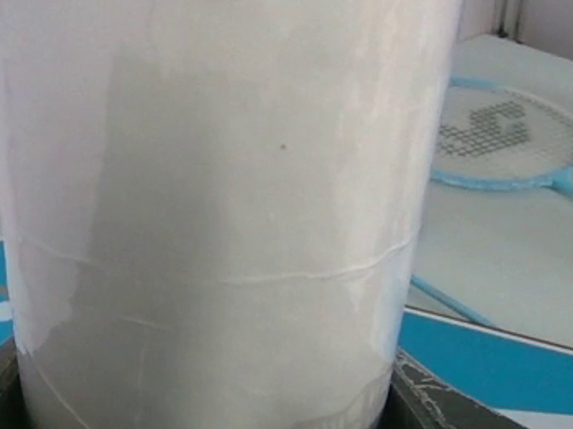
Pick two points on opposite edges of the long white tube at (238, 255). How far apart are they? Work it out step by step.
True size ~ 5.4 cm
Opposite edges: (9, 255), (411, 255)
Size in pixels = 411 - 9 = 402 px
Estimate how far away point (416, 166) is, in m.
0.09
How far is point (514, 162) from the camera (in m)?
0.65
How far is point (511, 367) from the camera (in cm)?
42.6
